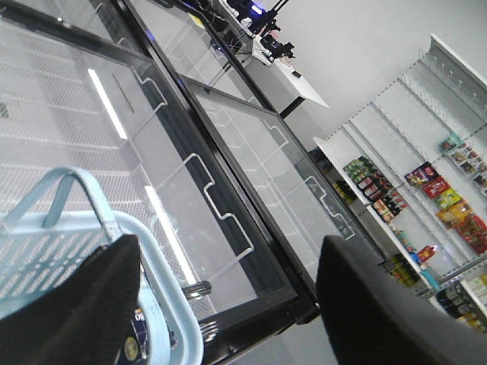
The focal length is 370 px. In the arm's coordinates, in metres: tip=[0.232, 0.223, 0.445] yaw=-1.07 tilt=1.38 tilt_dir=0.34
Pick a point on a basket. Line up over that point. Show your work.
Basket: at (68, 225)
Going straight down, the gripper lands: below the picture
Offset right in the picture ≈ -0.004 m
Offset up in the picture ≈ 0.195 m
Picture right, in the arm's axes = (cos(yaw), sin(yaw)) = (cos(-1.07), sin(-1.07)) = (0.480, -0.877)
Picture up, in the arm's axes = (-sin(yaw), cos(yaw)) = (0.877, 0.480)
Move = offset right · picture right + offset up · picture up = -0.004 · (0.480, -0.877) + 0.195 · (0.877, 0.480) = (0.169, 0.097) m
Goal = tip + move = (0.232, 0.223) + (0.169, 0.097) = (0.401, 0.320) m
Distance to move = √(0.169² + 0.097²) = 0.195 m
Lined up already (within 0.02 m)? 0.195 ≥ 0.02, so no
